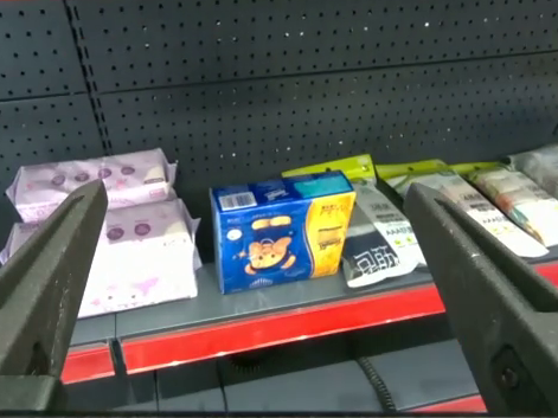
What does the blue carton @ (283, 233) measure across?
16.2 centimeters

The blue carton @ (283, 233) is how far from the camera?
45.3 centimeters

